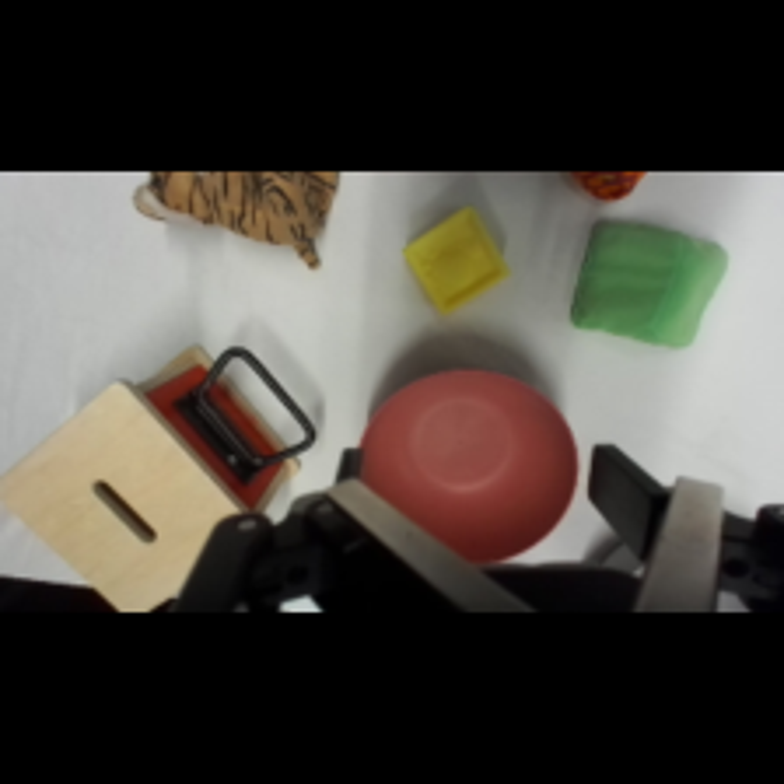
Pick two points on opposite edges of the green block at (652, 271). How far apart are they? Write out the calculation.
Actual size ≈ 7.1 cm
Opposite edges: (639, 336), (661, 234)
Size in pixels = √((661 - 639)² + (336 - 234)²) = 104 px
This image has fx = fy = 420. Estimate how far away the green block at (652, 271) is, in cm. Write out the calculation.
Distance from the camera = focal length · actual size / size in pixels = 420 · 7.1 / 104 = 28.7 cm
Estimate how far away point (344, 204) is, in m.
0.335
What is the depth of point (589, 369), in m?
0.360
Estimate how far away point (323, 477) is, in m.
0.415
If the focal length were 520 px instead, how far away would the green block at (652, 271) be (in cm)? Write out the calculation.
Distance from the camera = focal length · actual size / size in pixels = 520 · 7.1 / 104 = 35.5 cm
